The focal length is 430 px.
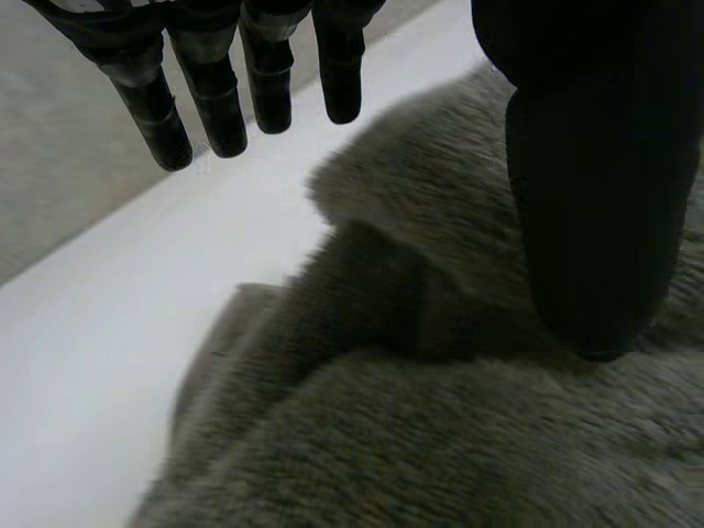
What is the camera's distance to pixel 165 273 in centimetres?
45.6

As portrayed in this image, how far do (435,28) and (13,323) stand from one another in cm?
74.4

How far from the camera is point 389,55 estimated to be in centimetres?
70.1

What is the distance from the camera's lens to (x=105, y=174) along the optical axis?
564mm

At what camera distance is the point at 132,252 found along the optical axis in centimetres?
50.0

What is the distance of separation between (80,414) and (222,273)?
0.552ft

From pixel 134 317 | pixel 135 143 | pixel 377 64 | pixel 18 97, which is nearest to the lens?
pixel 134 317

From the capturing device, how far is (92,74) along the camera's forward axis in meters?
0.53

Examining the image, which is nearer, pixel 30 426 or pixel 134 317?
pixel 30 426

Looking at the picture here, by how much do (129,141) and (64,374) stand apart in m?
0.33

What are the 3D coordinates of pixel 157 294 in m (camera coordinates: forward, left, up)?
(0.434, 0.197, -0.027)

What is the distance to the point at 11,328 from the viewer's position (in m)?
0.46

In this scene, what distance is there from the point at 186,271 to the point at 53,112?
0.27 metres

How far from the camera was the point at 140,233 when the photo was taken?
523mm

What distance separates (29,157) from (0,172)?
3.3 cm

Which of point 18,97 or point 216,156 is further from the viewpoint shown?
point 216,156

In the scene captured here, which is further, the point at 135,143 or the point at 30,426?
the point at 135,143

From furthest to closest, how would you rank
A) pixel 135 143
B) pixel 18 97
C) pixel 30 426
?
1. pixel 135 143
2. pixel 18 97
3. pixel 30 426

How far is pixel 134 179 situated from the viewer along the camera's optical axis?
58.9 centimetres

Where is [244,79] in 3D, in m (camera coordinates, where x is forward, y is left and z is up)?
(0.644, 0.162, 0.282)

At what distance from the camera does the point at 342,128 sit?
582 mm

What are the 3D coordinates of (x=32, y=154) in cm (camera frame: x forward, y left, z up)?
(51.3, 38.4, 13.6)

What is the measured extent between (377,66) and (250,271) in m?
0.44
